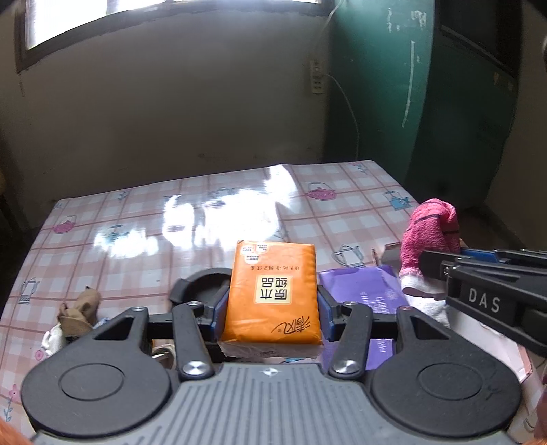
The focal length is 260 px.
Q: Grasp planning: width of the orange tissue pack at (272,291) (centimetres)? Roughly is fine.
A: Around 5cm
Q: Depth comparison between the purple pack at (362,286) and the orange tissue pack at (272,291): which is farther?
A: The purple pack
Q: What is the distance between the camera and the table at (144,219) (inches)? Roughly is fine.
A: Around 18in
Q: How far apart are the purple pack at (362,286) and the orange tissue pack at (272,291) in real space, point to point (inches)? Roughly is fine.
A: Around 6in
